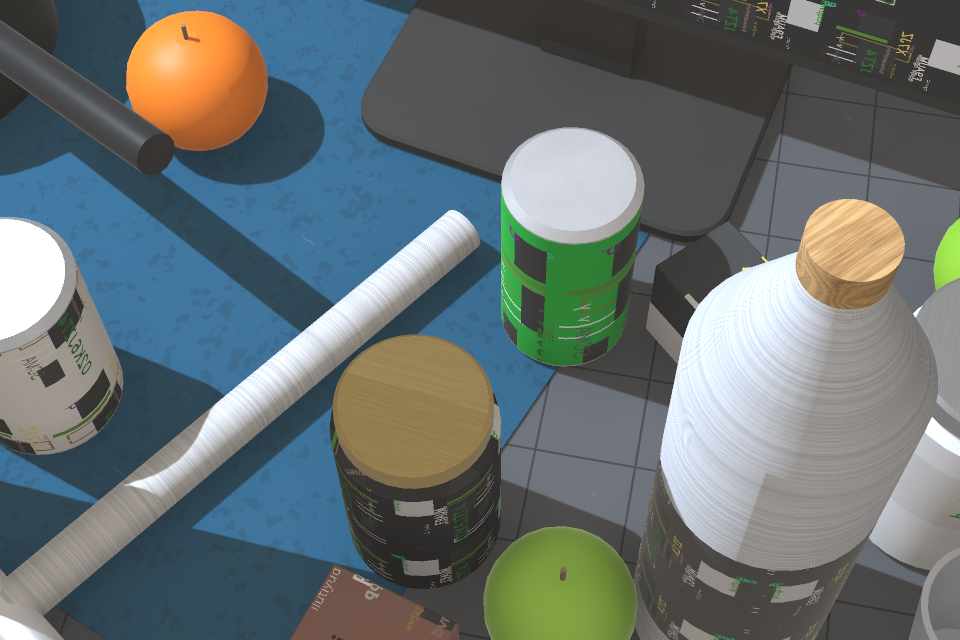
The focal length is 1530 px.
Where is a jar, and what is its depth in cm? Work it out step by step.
Pixel: (418, 460)
Edge pixels: (335, 461), (500, 461)
Size in the image = 500 − 335 = 165 px
True size ≈ 7.1 cm
Depth = focal length × true size / size in the image = 1530 × 7.1 / 165 = 65.8 cm
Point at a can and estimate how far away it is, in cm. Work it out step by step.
Pixel: (568, 244)
Edge pixels: (501, 246), (636, 246)
Size in the image = 636 − 501 = 135 px
True size ≈ 6.4 cm
Depth = focal length × true size / size in the image = 1530 × 6.4 / 135 = 72.5 cm
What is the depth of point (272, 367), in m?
0.77
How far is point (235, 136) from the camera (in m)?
0.84
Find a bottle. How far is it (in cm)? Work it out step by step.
Pixel: (784, 436)
Edge pixels: (670, 403), (912, 453)
Size in the image = √((912 − 670)² + (453 − 403)²) = 247 px
True size ≈ 8.5 cm
Depth = focal length × true size / size in the image = 1530 × 8.5 / 247 = 52.7 cm
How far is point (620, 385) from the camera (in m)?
0.79
